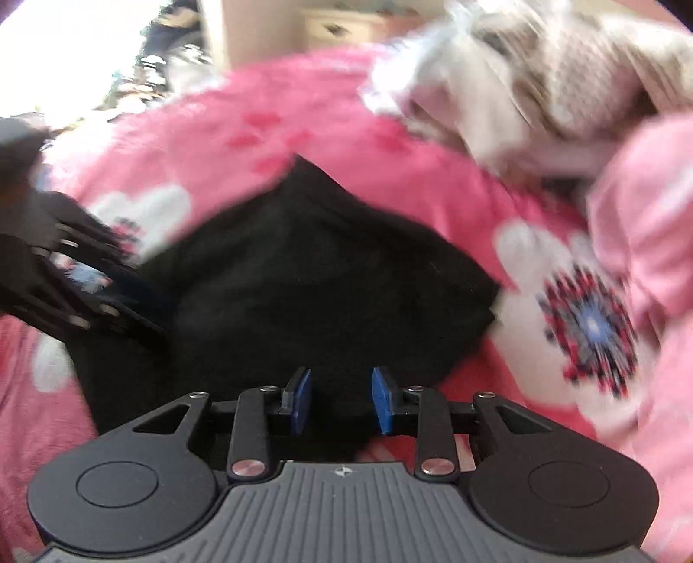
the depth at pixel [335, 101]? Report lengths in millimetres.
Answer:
~457 mm
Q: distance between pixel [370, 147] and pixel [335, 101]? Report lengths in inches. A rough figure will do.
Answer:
~7 in
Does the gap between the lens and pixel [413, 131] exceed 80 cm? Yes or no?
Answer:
no
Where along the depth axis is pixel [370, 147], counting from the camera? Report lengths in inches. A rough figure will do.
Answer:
~15 in
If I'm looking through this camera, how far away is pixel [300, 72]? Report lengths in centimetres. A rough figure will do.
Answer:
~54 cm
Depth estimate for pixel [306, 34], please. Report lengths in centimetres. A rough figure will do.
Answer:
~113 cm
